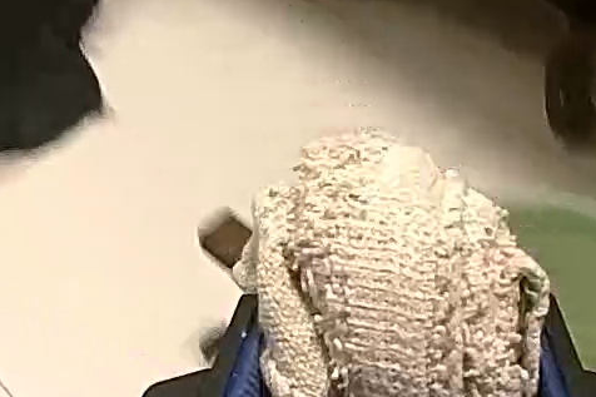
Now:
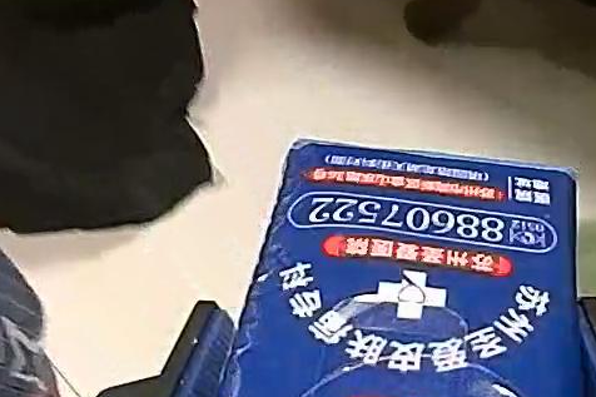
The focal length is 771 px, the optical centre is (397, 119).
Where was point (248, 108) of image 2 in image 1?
[142, 39]
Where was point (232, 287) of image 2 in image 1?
[117, 224]
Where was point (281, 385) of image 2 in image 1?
moved
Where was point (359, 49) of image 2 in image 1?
out of view
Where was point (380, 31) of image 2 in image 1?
out of view
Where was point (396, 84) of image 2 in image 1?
[294, 28]
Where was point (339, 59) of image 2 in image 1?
out of view
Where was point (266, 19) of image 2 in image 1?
out of view
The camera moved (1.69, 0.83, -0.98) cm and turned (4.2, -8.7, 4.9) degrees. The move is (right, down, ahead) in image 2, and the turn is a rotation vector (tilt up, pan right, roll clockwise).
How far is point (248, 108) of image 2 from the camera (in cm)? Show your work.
In image 1: (142, 39)
Lens distortion: too large to triangulate
Depth by eye ≈ 119.9 cm
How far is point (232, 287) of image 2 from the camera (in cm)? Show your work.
In image 1: (117, 224)
Lens distortion: too large to triangulate
Depth by eye ≈ 92.1 cm
